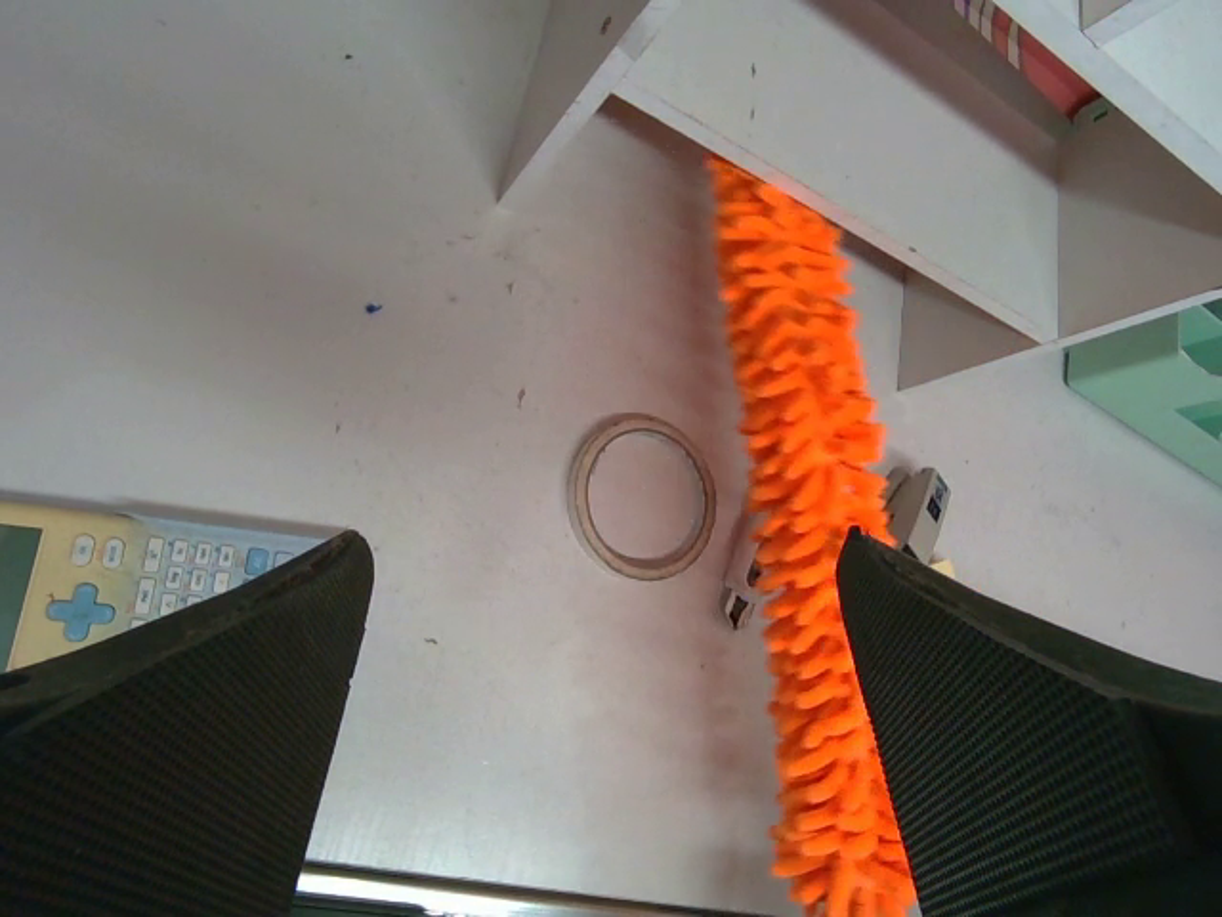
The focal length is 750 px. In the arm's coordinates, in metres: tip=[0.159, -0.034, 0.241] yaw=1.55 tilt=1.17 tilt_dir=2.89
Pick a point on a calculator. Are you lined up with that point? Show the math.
Calculator: at (86, 577)
Going straight down, the gripper lands at: (364, 599)
Error right in the image ≈ -0.108 m
Error up in the image ≈ 0.005 m
Image right, in the arm's axes = (cos(yaw), sin(yaw)) = (cos(1.55), sin(1.55)) = (0.021, 1.000)
Image up, in the arm's axes = (-sin(yaw), cos(yaw)) = (-1.000, 0.021)
Move = error right · image right + error up · image up = -0.108 · (0.021, 1.000) + 0.005 · (-1.000, 0.021) = (-0.007, -0.108) m
New position = tip + move = (0.159, -0.034) + (-0.007, -0.108) = (0.152, -0.142) m
Distance to move = √((-0.007)² + (-0.108)²) = 0.108 m
Lined up (within 0.02 m)? 0.108 ≥ 0.02, so no
